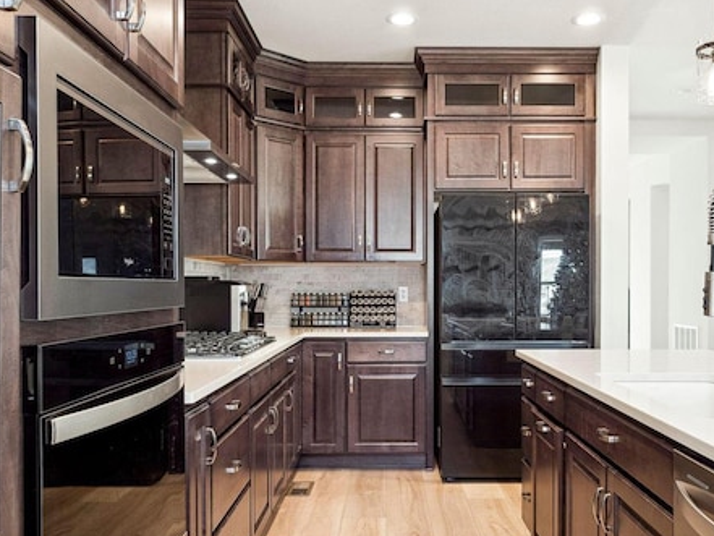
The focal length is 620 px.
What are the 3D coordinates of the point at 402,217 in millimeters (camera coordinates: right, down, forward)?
(305, -330, 4138)

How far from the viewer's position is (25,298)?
0.93 m

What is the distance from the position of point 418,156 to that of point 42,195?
3.35 metres

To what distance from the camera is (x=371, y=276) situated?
455 cm

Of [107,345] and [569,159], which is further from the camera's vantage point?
[569,159]

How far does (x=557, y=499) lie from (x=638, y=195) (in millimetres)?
6484

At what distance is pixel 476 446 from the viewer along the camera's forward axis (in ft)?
11.9

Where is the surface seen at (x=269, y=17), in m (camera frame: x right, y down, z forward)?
(-0.47, -1.36, 3.48)

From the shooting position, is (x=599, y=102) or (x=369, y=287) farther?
(x=369, y=287)

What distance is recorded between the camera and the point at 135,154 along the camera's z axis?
4.28 ft

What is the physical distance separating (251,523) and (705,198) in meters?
5.15

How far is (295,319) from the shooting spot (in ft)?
14.7

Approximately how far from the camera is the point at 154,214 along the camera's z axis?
4.61 ft

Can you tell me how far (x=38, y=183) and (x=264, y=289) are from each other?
3445 millimetres

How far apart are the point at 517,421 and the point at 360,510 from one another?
108 centimetres

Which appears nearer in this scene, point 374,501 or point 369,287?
point 374,501

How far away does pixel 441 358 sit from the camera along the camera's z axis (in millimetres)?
3724

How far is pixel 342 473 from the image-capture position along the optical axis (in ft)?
12.7

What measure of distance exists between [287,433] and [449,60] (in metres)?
2.43

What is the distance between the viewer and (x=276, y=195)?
4067 millimetres

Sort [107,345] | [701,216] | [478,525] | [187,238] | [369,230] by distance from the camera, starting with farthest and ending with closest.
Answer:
[701,216] > [369,230] > [187,238] > [478,525] > [107,345]

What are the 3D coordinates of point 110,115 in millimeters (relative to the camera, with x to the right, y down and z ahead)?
(-456, -282, 1207)

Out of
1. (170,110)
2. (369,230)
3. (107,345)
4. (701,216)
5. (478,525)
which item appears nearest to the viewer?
(107,345)
